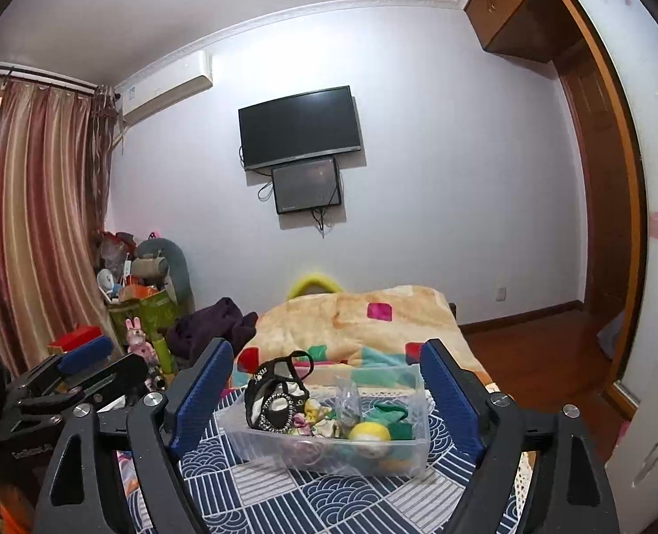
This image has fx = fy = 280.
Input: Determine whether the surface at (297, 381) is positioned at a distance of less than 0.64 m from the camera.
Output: Yes
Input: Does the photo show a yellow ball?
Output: Yes
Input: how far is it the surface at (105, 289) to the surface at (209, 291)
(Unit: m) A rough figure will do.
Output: 0.8 m
